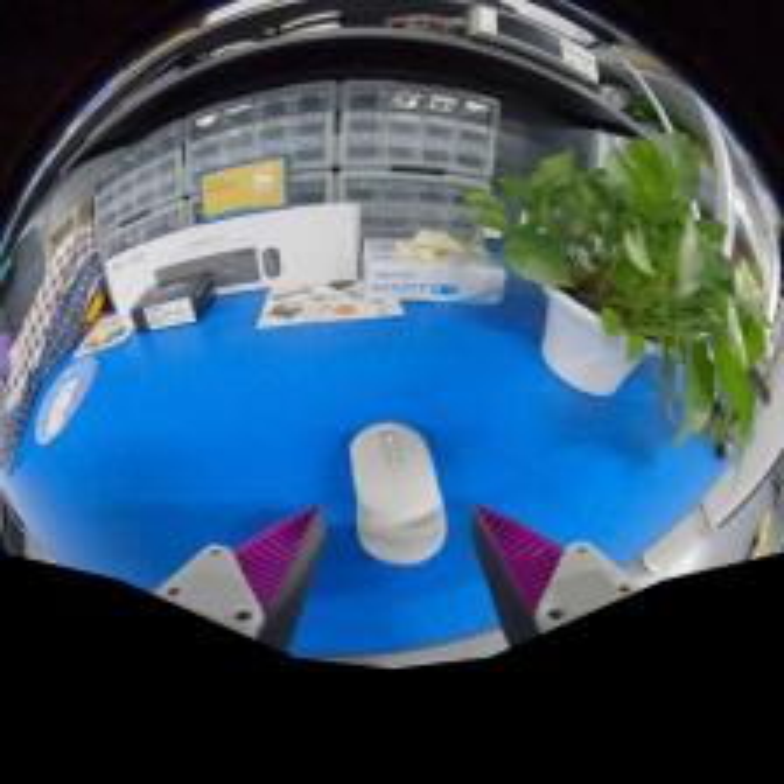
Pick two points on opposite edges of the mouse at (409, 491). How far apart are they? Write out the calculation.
True span ≈ 5.4 cm
Opposite edges: (358, 497), (438, 489)
Span in the image = √((438 − 358)² + (497 − 489)²) = 80 px
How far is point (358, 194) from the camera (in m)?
0.448
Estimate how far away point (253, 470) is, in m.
0.236
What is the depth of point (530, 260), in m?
0.255
